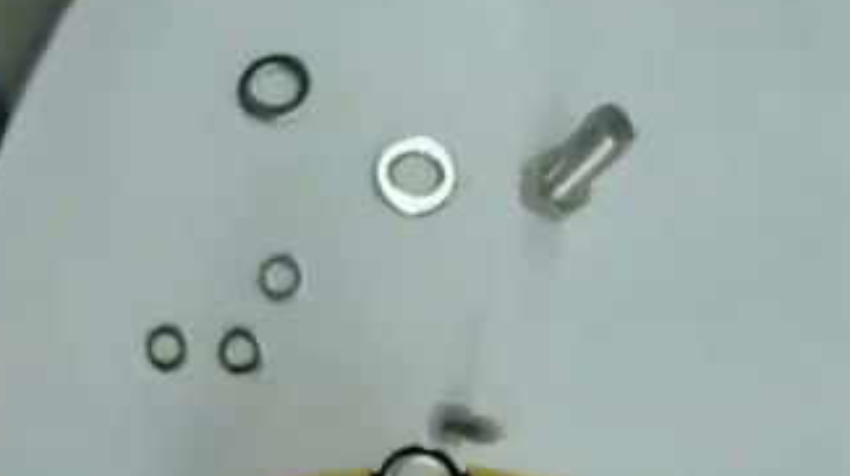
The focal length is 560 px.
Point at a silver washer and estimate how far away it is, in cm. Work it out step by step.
Location: (419, 145)
Opposite edges: (388, 147), (443, 203)
Size in pixels = sqrt((443 - 388)**2 + (203 - 147)**2) = 78 px
Real size ~ 3.4 cm
Depth = focal length * real size / size in pixels = 560 * 3.4 / 78 = 24.4 cm
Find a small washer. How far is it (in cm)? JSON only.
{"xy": [268, 105], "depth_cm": 24.1}
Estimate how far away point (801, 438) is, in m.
0.222
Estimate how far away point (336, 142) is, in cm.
23.9
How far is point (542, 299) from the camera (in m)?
0.228
